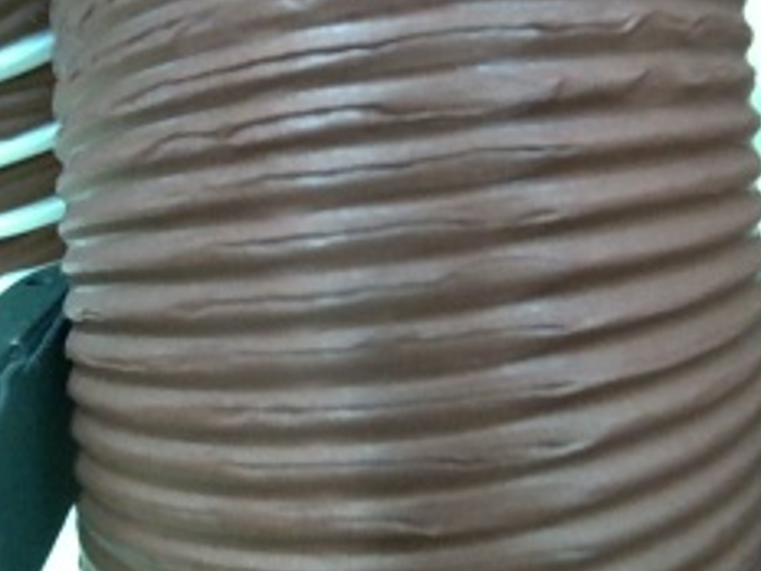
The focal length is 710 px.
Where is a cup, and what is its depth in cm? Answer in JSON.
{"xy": [411, 264], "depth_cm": 5.5}
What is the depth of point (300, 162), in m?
0.056
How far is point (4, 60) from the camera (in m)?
0.104
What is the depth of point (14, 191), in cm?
11.9
